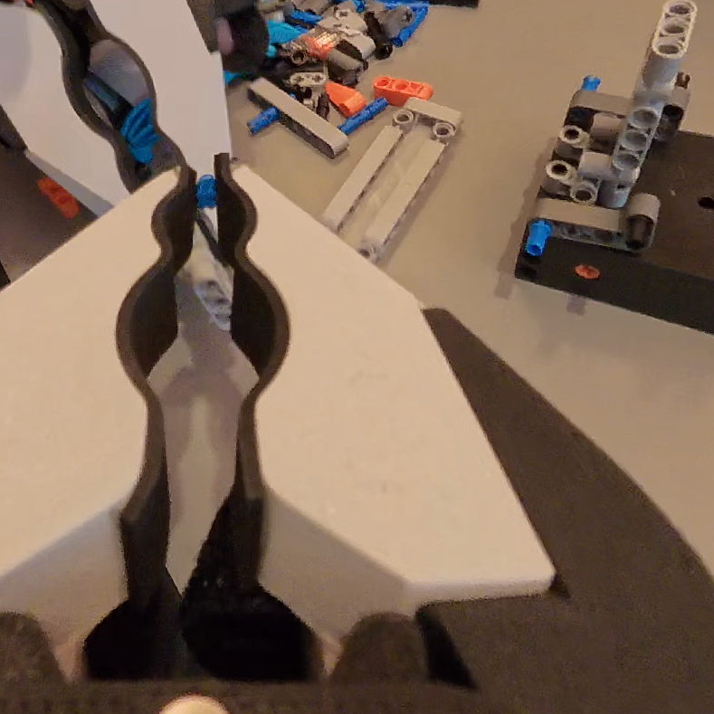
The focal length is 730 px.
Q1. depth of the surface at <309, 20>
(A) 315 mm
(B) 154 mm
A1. A

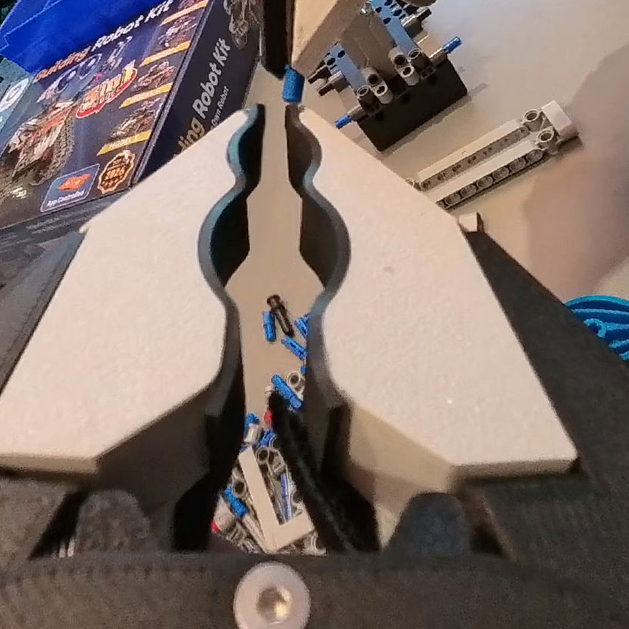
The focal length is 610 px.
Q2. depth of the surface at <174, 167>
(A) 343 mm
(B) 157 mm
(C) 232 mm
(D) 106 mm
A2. D

